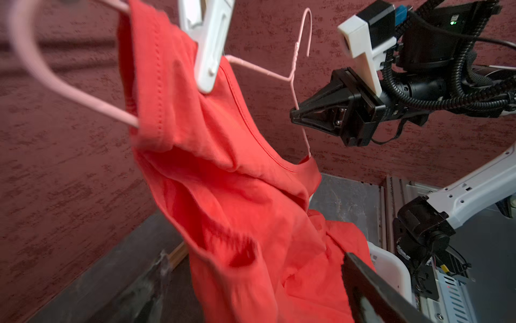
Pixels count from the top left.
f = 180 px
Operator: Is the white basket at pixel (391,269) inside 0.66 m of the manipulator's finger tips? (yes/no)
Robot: Yes.
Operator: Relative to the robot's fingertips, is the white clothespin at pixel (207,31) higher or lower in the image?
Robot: Higher.
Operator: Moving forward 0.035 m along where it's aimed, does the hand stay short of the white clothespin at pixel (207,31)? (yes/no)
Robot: Yes.
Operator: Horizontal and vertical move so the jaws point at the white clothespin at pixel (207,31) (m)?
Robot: 0.032 m to the left, 0.105 m up.
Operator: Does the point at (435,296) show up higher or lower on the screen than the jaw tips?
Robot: Lower.
